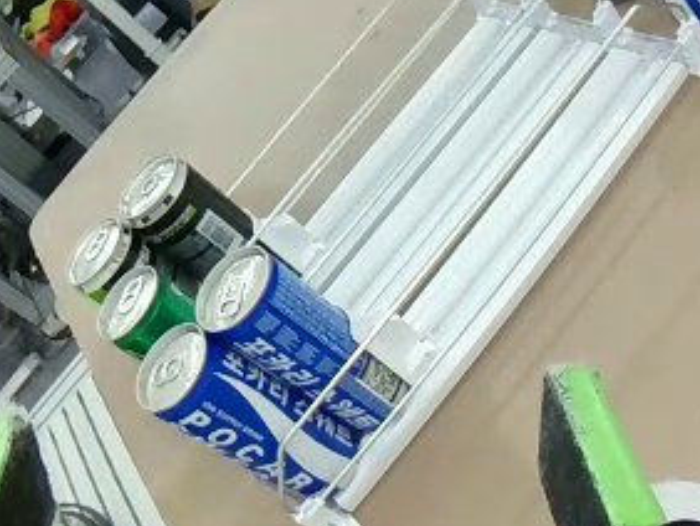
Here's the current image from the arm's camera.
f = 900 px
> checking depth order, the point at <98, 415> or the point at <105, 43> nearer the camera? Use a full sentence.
Comparing the point at <98, 415> and the point at <105, 43>, the smaller distance from the camera belongs to the point at <98, 415>.
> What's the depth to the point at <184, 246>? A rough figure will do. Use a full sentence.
The camera is separated from the point at <184, 246> by 586 millimeters.
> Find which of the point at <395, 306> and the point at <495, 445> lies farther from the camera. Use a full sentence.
Of the point at <395, 306> and the point at <495, 445>, the one with the larger depth is the point at <395, 306>.
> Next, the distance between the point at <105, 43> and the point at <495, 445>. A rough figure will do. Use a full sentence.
A string stretched from the point at <105, 43> to the point at <495, 445> would measure 3344 millimeters.
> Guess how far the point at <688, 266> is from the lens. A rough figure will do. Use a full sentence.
The point at <688, 266> lies at roughly 465 millimeters from the camera.
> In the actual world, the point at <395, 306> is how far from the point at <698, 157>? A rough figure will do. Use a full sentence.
The distance from the point at <395, 306> to the point at <698, 157> is 212 millimeters.
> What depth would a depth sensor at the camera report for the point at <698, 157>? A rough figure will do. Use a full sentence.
Along the camera's viewing axis, the point at <698, 157> is 499 millimeters out.
